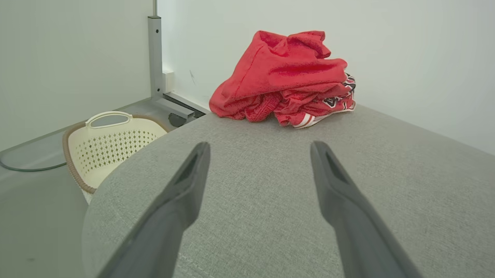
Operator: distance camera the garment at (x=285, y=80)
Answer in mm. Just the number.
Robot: 357
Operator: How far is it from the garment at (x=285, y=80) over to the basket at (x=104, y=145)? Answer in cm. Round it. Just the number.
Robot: 67
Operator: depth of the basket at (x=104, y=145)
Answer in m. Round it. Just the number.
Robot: 0.78
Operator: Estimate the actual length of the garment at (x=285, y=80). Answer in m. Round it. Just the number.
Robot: 0.21
